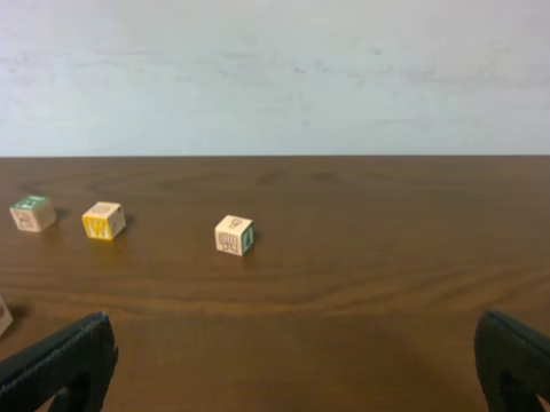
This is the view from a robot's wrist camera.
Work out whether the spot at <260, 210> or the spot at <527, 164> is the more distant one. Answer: The spot at <527, 164>
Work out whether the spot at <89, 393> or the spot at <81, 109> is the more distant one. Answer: The spot at <81, 109>
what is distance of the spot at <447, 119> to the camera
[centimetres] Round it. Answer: 61 cm
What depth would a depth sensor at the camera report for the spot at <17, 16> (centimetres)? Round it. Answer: 54 cm
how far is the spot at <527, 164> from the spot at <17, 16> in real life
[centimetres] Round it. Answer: 81 cm
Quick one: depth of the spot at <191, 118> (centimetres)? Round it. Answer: 61 cm
